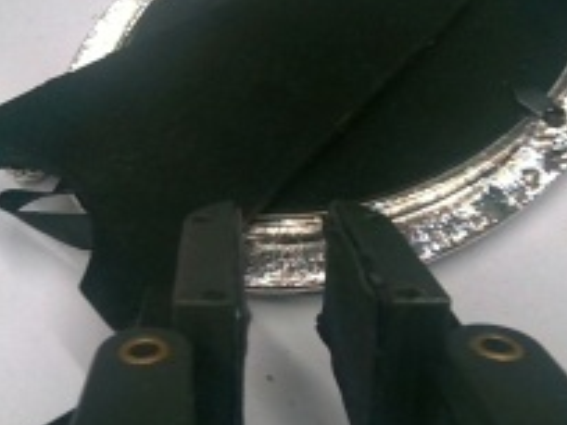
farther item, the spot at pixel 393,404 vs the black easel stand at 254,90	The black easel stand at 254,90
distance between the spot at pixel 120,195 and the black easel stand at 254,90	4.6 centimetres
camera depth of the spot at pixel 120,195	10.9 centimetres
the spot at pixel 68,398 camera distance	11.7 centimetres
range to the spot at pixel 515,290	13.3 centimetres
